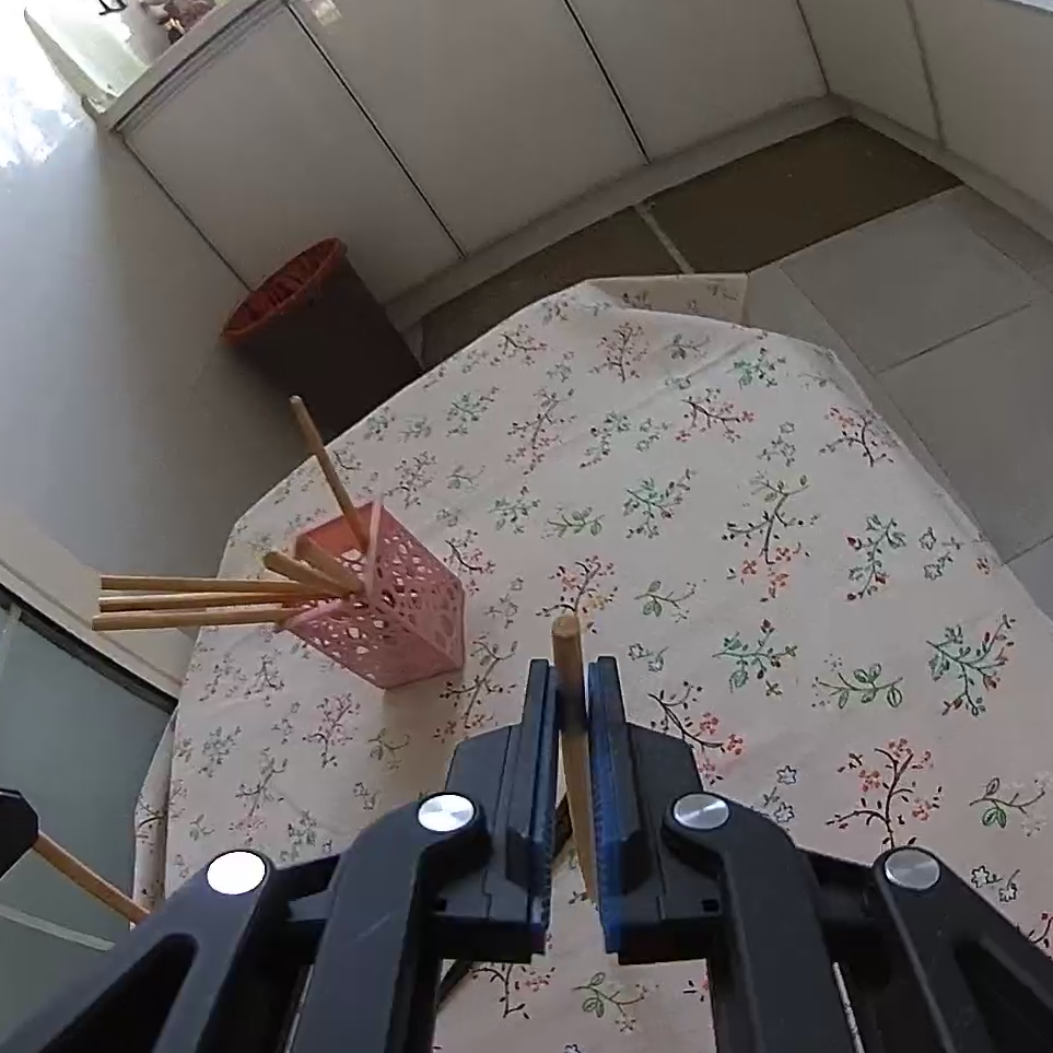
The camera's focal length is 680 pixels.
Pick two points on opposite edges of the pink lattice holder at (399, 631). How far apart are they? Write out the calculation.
Real size ~ 9.2 cm
Opposite edges: (340, 663), (419, 542)
Apparent size = sqrt((419 - 340)**2 + (663 - 542)**2) = 145 px
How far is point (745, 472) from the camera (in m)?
0.41
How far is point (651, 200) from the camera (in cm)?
122.5
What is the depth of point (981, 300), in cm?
72.4
